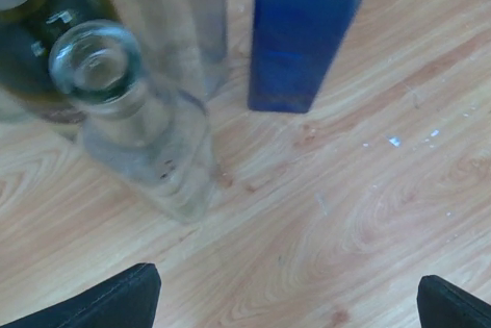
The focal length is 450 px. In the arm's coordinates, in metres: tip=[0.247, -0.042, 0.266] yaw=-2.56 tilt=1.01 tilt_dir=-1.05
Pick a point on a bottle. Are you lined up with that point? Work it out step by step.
Bottle: pixel (144, 134)
Spot straight below the gripper: (265, 282)
Offset right in the picture ~ -0.059 m
Offset up in the picture ~ 0.059 m
Picture right, in the arm's axes = (cos(yaw), sin(yaw)) = (cos(-2.56), sin(-2.56)) = (-0.836, -0.549)
Picture up, in the arm's axes = (-sin(yaw), cos(yaw)) = (0.549, -0.836)
Move = offset right * picture right + offset up * picture up = -0.059 * (-0.836, -0.549) + 0.059 * (0.549, -0.836) = (0.082, -0.017) m
Goal = tip + move = (0.247, -0.042) + (0.082, -0.017) = (0.329, -0.059) m
Distance to move = sqrt(0.082**2 + (-0.017)**2) = 0.084 m
Lined up (within 0.02 m)? 0.084 >= 0.02, so no
